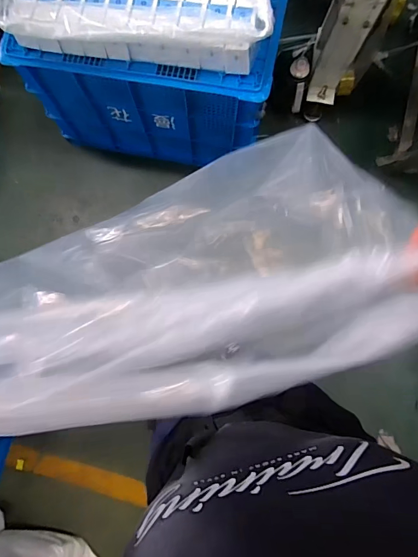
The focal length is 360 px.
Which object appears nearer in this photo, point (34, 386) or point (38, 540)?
point (34, 386)

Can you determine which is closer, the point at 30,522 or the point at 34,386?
the point at 34,386

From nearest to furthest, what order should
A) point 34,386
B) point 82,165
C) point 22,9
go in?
point 34,386 < point 22,9 < point 82,165

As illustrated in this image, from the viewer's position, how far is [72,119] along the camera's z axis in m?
1.282

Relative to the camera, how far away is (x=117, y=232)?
50.1 centimetres

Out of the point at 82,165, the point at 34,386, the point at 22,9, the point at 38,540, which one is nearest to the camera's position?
the point at 34,386

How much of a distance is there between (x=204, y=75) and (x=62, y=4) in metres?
0.413

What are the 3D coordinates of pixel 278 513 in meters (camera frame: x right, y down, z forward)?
(0.040, 0.142, 0.232)

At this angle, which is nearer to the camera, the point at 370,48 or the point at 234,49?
the point at 234,49

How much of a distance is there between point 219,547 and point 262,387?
0.235 m

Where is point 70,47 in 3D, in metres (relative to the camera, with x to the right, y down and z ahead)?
(-0.389, -0.646, 0.930)

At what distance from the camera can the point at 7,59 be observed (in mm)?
953

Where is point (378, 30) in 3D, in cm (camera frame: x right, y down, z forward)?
(53.8, -80.1, 116.2)

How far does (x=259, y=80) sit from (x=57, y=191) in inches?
36.43

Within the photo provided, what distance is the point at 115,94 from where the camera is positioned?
1085 mm

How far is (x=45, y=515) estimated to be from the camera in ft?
4.158

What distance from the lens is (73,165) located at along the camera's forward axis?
1415 mm

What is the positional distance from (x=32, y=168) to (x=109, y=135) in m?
0.391

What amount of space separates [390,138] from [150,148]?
36.67 inches

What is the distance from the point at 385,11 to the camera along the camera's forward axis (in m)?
1.100

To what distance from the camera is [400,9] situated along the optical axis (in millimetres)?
1450

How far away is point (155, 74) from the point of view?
97.2 cm

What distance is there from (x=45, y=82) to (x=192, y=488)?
121.6cm
